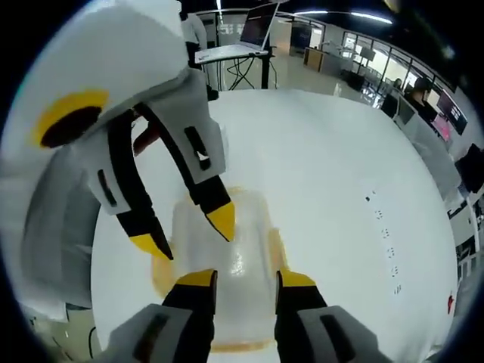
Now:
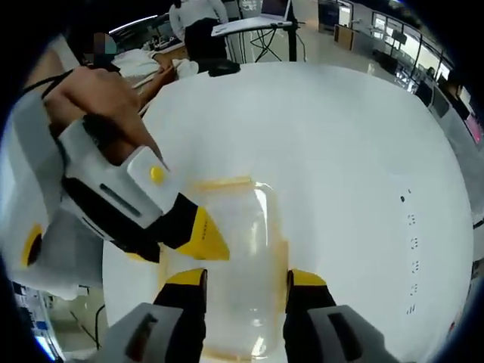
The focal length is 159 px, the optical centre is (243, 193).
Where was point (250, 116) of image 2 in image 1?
[233, 139]
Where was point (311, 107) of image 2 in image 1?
[285, 129]
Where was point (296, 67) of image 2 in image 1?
[270, 94]
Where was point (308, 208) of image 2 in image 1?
[291, 212]
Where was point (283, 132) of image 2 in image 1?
[263, 151]
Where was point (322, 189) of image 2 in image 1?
[301, 195]
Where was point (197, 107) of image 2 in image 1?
hidden
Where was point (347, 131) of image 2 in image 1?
[317, 147]
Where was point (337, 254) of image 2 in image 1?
[322, 247]
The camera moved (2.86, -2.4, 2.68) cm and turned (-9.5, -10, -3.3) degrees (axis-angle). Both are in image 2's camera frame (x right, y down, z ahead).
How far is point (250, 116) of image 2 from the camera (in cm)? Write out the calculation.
Same point in image 1: (233, 139)
Lens distortion: too large to triangulate
Depth by eye: about 27.9 cm
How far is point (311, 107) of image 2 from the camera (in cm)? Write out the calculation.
Same point in image 1: (285, 129)
Lens distortion: too large to triangulate
Depth by eye: about 26.9 cm
